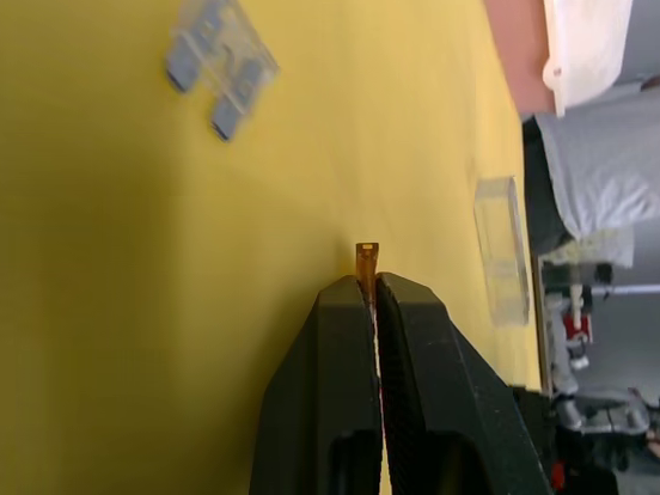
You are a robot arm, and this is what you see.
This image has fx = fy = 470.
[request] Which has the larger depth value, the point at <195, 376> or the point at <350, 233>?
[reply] the point at <350, 233>
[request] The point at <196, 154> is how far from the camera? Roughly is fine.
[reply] 0.07 metres
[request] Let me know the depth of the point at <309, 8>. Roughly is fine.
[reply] 0.11 metres
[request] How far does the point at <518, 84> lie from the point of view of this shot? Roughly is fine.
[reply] 0.47 metres
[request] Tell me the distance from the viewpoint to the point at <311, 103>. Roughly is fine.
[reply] 0.11 metres
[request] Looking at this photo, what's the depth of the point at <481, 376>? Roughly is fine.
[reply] 0.07 metres
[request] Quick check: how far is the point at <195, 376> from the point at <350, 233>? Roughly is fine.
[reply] 0.06 metres
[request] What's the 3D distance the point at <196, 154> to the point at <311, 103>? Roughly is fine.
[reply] 0.04 metres
